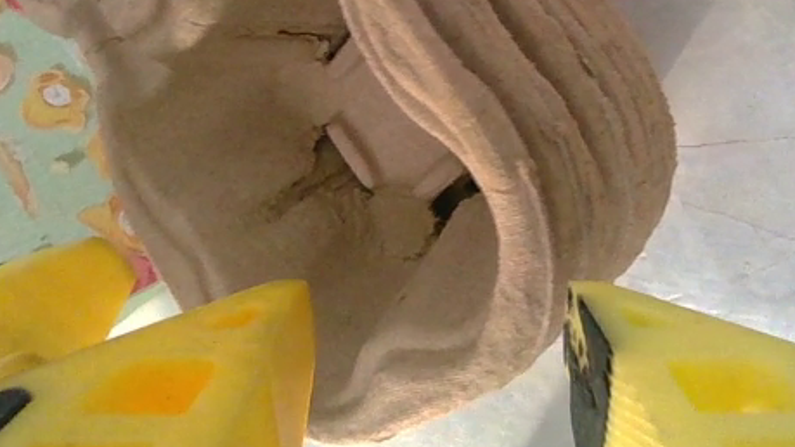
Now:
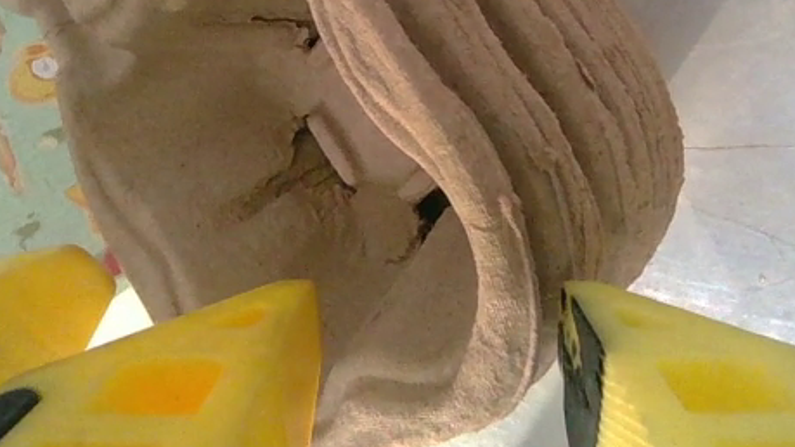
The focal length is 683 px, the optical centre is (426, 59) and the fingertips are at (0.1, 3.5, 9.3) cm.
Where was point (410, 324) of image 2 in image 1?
[435, 300]
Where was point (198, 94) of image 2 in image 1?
[226, 105]
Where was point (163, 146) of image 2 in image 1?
[194, 154]
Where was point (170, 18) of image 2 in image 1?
[206, 31]
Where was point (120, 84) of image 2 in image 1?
[155, 96]
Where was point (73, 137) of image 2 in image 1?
[110, 147]
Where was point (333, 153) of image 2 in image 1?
[352, 158]
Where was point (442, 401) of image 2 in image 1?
[468, 360]
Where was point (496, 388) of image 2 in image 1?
[518, 341]
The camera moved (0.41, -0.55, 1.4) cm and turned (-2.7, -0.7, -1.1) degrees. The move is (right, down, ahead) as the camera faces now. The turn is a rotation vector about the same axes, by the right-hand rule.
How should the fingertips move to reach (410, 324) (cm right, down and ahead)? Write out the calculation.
Same point in image 1: (435, 300)
Lens distortion: small
With the camera's turn undone = (435, 300) rotated by (2.7, 0.7, 1.1) degrees = (439, 265)
Disparity in y = 265 - 324 = -59 px
Pixels from centre = 265 - 59 = 206 px
Depth = (focal length × move down - pixels from centre × move ahead) / disparity = (683 × (-0.55) - 206 × 1.4) / (-59) = (-375.65 - 288.4) / (-59) = -664.05 / (-59) = 11.3 cm
Right of the camera = (x - centre x) × depth / focal length = (410 - 426) × 11.3 / 683 = -0.3 cm
Down from the camera = (y - centre y) × depth / focal length = (324 - 59) × 11.3 / 683 = 4.4 cm
From the fingertips = (right, down, depth) - fingertips = (-0.3, 4.4, 11.3) - (0.1, 3.5, 9.3) = (-0.4, 0.9, 2.0) cm
Between the fingers? maybe
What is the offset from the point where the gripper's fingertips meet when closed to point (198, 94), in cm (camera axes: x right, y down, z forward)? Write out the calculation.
Same point in image 1: (226, 105)
Lens distortion: small
With the camera's turn undone = (226, 105) rotated by (2.7, 0.7, 1.1) degrees = (235, 69)
Disparity in x = 235 - 198 = 37 px
Pixels from centre = 235 - 426 = -191 px
Depth = (focal length × move right - pixels from centre × move ahead) / disparity = (683 × 0.41 - (-191) × 1.4) / 37 = (280.03 - (-267.4)) / 37 = 547.43 / 37 = 14.8 cm
Right of the camera = (x - centre x) × depth / focal length = (198 - 426) × 14.8 / 683 = -4.9 cm
Down from the camera = (y - centre y) × depth / focal length = (94 - 59) × 14.8 / 683 = 0.8 cm
From the fingertips = (right, down, depth) - fingertips = (-4.9, 0.8, 14.8) - (0.1, 3.5, 9.3) = (-5.0, -2.7, 5.5) cm
Between the fingers? no
